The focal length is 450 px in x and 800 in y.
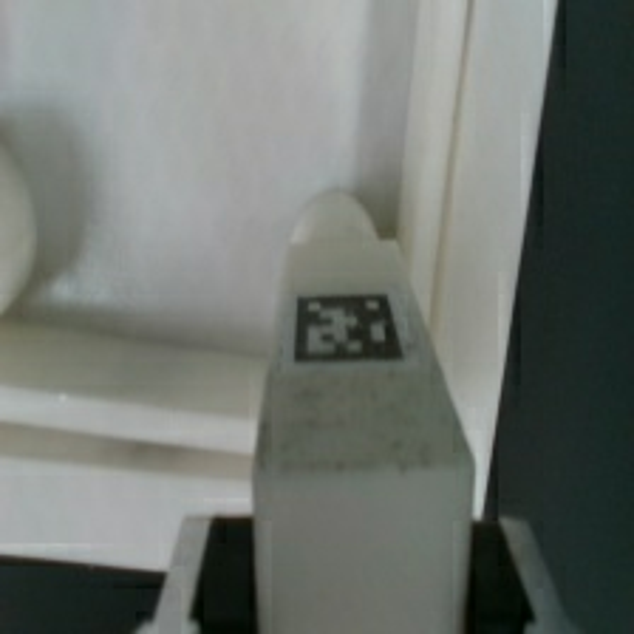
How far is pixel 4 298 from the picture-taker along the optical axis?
0.139m

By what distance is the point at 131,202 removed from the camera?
0.474 ft

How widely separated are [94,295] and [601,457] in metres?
0.186

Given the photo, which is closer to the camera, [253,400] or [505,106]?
[505,106]

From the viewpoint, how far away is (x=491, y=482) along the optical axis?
17.0 centimetres

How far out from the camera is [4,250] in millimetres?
135

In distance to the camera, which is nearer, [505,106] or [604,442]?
[505,106]

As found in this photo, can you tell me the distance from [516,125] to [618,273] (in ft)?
0.222

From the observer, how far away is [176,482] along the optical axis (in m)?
0.137

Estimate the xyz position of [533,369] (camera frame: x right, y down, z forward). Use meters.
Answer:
(0.076, 0.012, 0.161)

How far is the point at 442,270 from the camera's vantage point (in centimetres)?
12.4

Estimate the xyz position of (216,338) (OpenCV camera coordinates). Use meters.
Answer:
(-0.036, 0.005, 0.154)

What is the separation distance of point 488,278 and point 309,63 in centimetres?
6.4

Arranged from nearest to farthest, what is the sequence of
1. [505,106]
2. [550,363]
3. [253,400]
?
[505,106] < [253,400] < [550,363]

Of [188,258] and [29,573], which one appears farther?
[29,573]

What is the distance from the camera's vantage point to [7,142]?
14.0 centimetres

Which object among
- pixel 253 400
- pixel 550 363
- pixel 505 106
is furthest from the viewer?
pixel 550 363

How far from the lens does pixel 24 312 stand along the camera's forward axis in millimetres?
151

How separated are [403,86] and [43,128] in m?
0.112

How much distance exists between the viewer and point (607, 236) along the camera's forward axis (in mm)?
152

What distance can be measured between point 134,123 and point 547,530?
0.171 meters

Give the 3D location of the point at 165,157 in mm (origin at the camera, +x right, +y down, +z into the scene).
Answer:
(-49, -28, 142)

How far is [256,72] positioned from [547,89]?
9.2cm
